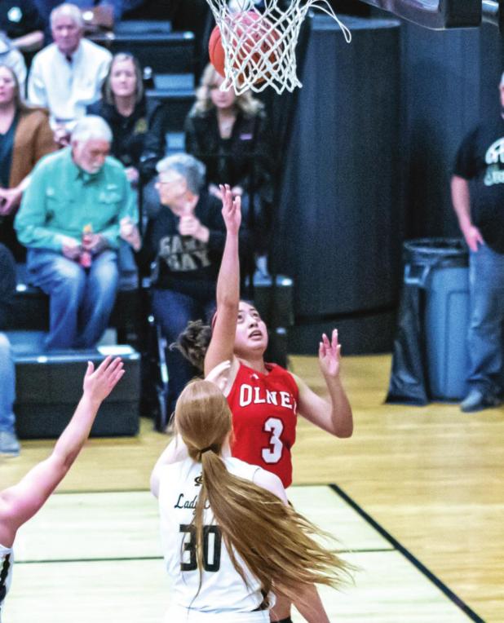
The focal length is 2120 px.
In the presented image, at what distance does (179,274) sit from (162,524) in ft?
24.0

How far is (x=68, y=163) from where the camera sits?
44.3 ft

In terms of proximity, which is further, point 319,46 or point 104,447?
point 319,46

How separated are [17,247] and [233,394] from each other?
7850 mm

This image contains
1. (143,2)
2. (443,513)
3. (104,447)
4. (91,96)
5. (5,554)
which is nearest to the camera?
(5,554)

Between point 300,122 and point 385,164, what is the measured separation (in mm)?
795

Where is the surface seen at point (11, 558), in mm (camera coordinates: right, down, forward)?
(-656, 674, 5803)

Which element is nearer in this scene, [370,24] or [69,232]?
[69,232]

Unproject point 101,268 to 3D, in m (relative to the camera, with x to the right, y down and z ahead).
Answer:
(-0.95, -0.27, 13.36)

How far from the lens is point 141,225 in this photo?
45.0 feet

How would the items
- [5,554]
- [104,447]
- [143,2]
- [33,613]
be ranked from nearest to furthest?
[5,554]
[33,613]
[104,447]
[143,2]

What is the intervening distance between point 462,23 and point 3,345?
651cm

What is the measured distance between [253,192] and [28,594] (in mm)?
5148

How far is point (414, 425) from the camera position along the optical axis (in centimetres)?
1366

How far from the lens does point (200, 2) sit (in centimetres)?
1885

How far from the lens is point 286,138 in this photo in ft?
47.7

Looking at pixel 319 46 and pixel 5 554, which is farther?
pixel 319 46

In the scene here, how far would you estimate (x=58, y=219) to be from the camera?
13.5 metres

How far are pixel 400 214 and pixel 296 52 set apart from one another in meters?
2.28

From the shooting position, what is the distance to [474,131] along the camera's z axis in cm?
1418

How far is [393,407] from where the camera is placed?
14438mm

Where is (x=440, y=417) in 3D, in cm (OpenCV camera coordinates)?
(124, 70, 1399)

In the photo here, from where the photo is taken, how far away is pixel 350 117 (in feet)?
54.1
